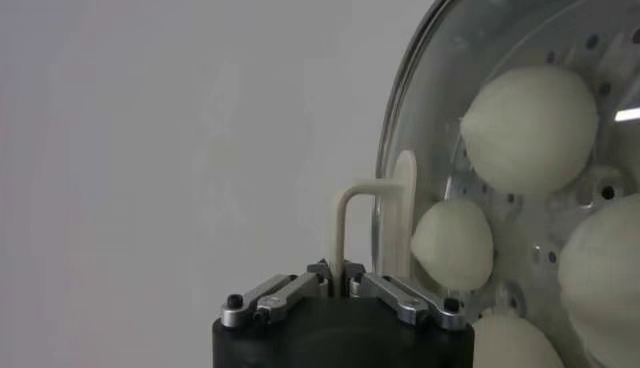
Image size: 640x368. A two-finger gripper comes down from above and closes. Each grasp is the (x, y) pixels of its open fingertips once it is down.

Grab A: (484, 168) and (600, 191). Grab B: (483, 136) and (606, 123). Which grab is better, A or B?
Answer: B

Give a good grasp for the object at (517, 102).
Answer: [[525, 205], [535, 56]]

